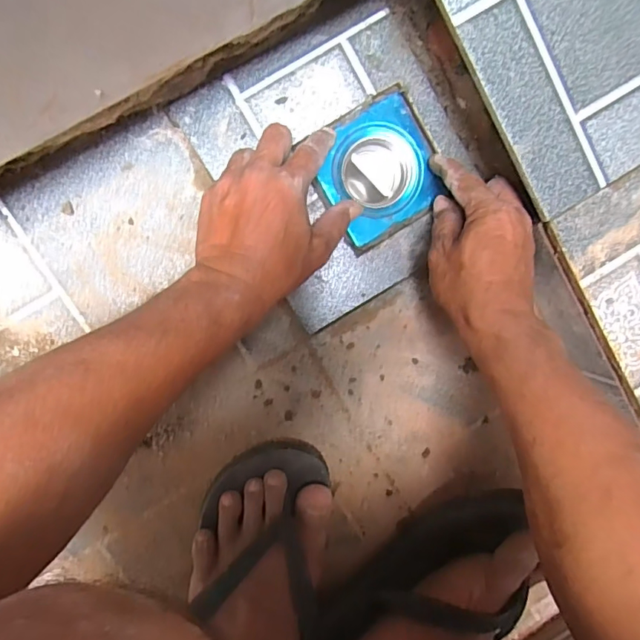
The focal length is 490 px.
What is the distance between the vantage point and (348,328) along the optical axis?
0.447 metres

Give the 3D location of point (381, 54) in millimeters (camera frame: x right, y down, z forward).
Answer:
(53, -228, 420)

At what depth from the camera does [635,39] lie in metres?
0.360

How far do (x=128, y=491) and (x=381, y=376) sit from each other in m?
0.249

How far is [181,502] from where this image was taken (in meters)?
0.441

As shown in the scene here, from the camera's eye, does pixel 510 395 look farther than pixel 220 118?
No

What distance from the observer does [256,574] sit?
41.1 centimetres

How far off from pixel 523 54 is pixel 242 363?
12.80 inches

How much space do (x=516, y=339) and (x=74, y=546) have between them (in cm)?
41.1

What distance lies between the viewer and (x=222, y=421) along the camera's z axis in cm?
43.9

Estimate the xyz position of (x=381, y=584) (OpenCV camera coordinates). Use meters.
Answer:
(0.056, 0.241, 0.445)

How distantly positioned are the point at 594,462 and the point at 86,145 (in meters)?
0.429

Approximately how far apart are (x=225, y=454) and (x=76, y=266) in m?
0.207

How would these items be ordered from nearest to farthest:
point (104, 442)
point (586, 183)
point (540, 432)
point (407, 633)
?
1. point (104, 442)
2. point (540, 432)
3. point (586, 183)
4. point (407, 633)

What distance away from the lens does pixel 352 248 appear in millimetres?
440

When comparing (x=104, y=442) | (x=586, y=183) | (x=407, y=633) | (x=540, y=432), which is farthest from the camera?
(x=407, y=633)

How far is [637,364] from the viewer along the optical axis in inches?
15.19

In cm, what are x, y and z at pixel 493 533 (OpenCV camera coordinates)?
(14.5, 17.9, 41.0)

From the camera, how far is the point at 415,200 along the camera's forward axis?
1.450 feet

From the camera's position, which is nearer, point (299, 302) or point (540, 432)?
point (540, 432)

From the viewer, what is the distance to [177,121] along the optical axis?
1.343 ft

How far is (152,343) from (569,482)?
25.2 centimetres

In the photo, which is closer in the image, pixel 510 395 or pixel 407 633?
pixel 510 395
